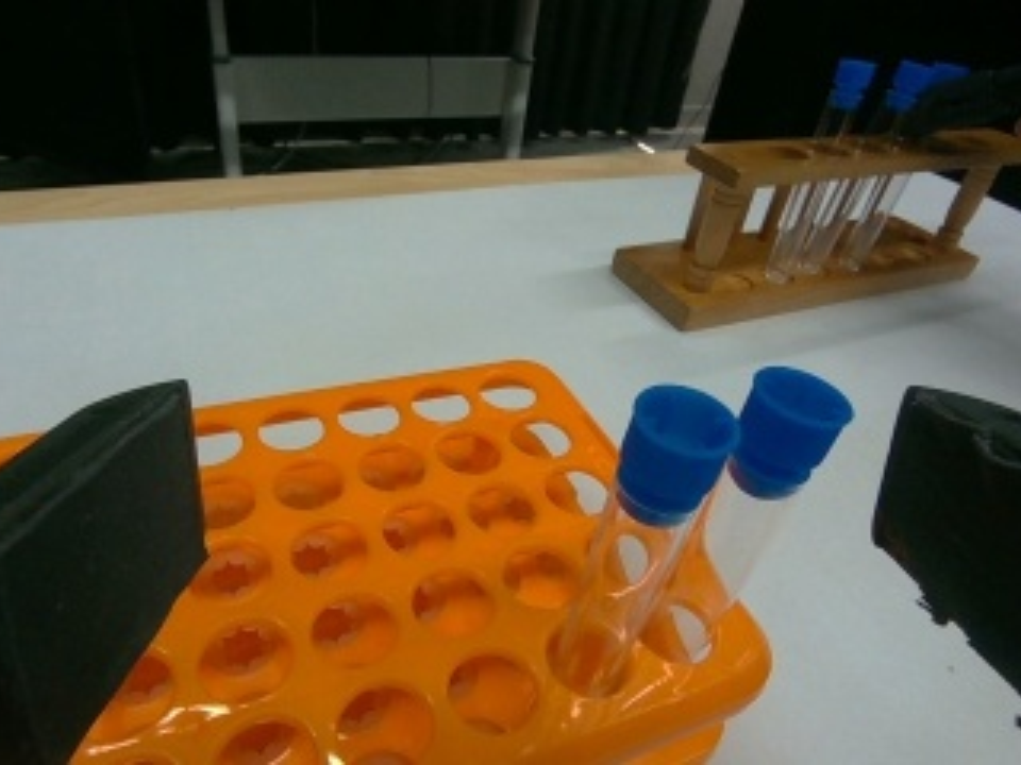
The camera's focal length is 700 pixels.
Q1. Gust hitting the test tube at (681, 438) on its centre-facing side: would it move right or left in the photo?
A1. Right.

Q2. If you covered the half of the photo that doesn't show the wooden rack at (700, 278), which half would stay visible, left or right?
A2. Right.

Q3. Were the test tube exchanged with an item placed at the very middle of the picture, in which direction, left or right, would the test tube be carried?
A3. Left.

